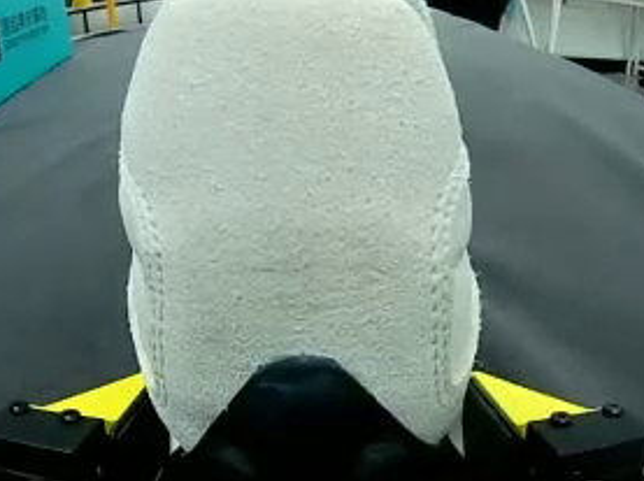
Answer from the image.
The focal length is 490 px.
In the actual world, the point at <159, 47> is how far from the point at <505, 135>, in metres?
Approx. 0.288 m.
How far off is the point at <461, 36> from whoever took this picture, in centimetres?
Approx. 63.4 cm.
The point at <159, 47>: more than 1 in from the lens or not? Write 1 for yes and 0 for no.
1
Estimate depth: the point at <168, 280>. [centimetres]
Approx. 7.6 cm.
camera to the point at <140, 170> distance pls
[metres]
Approx. 0.075 m.
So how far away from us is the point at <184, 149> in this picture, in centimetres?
Approx. 7.4 cm.
